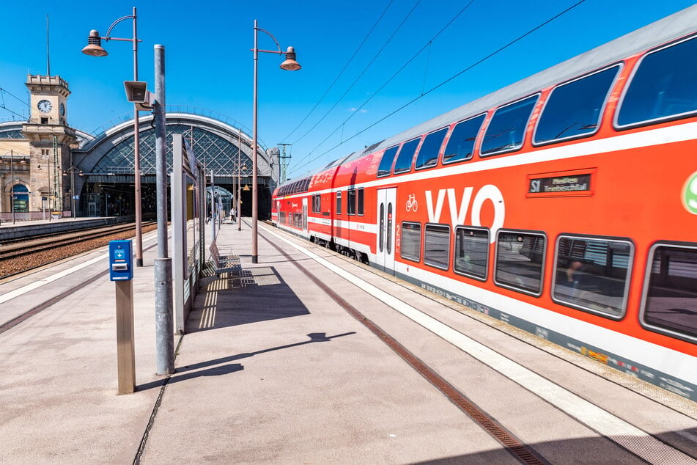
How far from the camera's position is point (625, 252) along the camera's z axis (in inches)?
183

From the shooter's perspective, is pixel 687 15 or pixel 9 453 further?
pixel 687 15

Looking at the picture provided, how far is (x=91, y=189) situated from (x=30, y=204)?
9.11 m

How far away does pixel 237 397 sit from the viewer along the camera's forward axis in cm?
421

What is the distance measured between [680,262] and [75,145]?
3075 inches

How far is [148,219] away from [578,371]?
7490 cm

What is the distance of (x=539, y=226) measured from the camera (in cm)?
588

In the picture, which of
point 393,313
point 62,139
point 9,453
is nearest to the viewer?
point 9,453

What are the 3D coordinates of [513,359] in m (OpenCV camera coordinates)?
(2.08, 1.61, 5.25)

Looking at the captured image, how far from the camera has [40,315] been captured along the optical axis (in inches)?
283

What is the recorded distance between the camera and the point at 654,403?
4047 millimetres

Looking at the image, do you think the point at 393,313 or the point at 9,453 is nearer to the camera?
the point at 9,453

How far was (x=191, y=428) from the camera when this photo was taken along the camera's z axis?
11.8 ft

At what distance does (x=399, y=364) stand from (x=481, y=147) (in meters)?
4.12

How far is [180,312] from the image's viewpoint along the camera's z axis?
6332 millimetres

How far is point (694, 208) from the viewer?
3908mm

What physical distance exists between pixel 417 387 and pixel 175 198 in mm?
4172

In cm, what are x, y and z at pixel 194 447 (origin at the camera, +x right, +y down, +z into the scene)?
(-123, 172, 333)

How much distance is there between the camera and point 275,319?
283 inches

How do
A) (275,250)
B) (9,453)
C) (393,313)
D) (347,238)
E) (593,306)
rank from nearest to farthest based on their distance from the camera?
(9,453) → (593,306) → (393,313) → (347,238) → (275,250)

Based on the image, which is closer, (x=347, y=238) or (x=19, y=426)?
(x=19, y=426)

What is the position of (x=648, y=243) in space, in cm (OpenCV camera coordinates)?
(313, 11, 434)

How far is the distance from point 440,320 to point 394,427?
3677 mm
